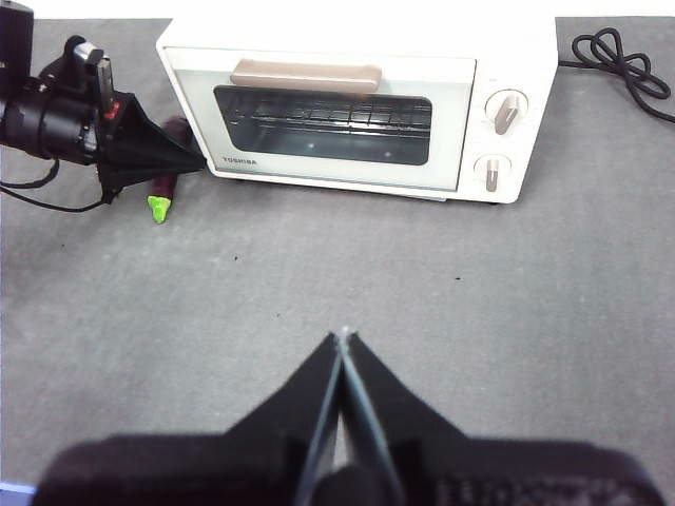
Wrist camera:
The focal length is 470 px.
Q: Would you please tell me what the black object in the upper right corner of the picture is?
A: A coiled black cord.
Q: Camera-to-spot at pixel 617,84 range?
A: 67.4 cm
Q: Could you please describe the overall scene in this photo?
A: A white Toshiba toaster oven with its door closed sits at the back of a grey surface. To its left, a black robotic gripper with cables is next to a dark purple, eggplant-like item with a bright green end, and a black cord lies to the right of the oven. Dark gripper fingers are visible at the bottom of the view, and the middle of the surface is mostly clear.
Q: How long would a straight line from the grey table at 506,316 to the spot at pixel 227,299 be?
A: 28.9 cm
